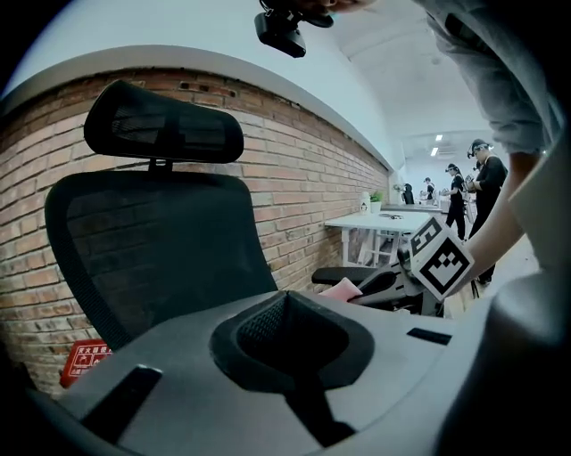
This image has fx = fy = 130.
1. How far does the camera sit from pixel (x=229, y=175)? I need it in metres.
approx. 0.46 metres
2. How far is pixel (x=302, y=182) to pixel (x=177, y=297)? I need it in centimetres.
approx. 74 centimetres
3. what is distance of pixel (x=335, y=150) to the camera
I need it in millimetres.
approx. 1017 millimetres
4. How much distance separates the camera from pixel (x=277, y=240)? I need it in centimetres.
approx. 63 centimetres
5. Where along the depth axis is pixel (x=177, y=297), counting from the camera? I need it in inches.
approx. 9 inches
